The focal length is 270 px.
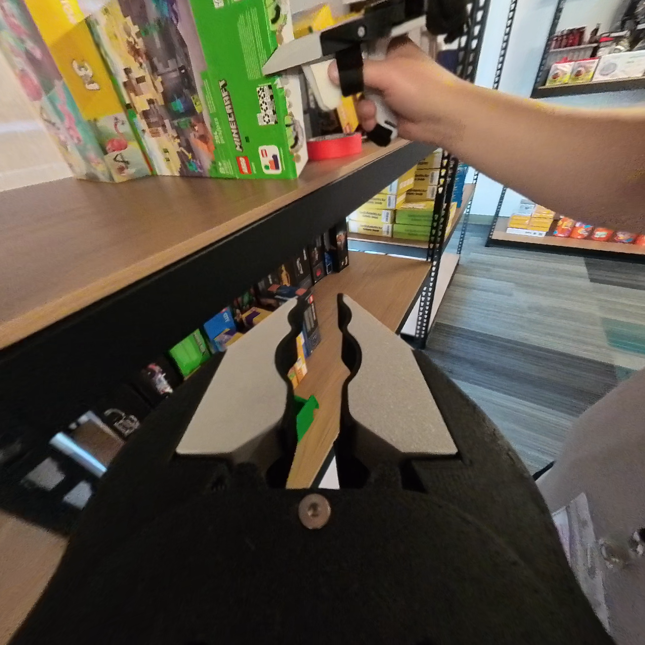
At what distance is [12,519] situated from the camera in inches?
21.42

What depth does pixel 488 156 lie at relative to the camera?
29.2 centimetres

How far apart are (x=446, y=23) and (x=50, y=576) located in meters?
0.950

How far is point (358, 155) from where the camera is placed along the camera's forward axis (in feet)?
1.367

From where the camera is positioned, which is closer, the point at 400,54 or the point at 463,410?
the point at 463,410

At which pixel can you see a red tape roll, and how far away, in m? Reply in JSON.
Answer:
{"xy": [333, 145], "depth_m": 0.414}

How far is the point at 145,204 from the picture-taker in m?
0.304

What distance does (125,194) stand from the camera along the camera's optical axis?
366 millimetres

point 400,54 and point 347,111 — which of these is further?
point 347,111

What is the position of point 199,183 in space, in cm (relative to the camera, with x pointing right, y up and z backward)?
(-16.8, 19.0, -37.0)

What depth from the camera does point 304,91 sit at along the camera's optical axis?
0.464 m

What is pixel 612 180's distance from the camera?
25.9cm

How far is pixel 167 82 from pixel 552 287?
8.486 ft

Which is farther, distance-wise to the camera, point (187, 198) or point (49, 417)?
point (187, 198)

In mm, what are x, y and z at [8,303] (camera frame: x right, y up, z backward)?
(-168, 10, -145)

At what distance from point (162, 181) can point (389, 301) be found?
2.533 feet

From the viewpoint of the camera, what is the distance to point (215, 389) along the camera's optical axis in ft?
0.264

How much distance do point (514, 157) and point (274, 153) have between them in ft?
0.853
